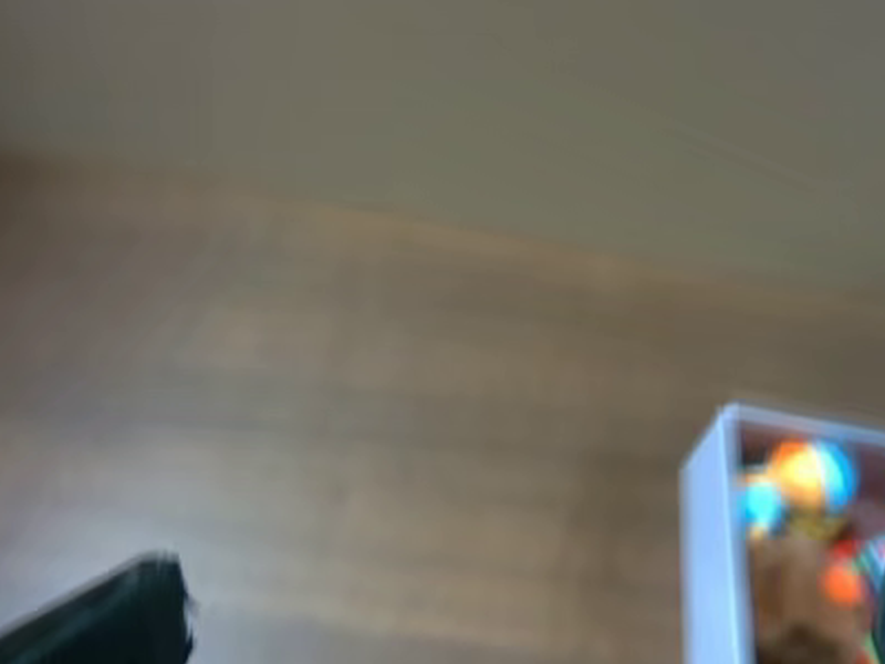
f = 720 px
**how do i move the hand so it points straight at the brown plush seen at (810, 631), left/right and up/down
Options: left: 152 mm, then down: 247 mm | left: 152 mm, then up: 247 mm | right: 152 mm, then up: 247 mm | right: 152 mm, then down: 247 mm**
right: 152 mm, then down: 247 mm

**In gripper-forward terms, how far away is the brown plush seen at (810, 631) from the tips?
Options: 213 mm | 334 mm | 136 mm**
213 mm

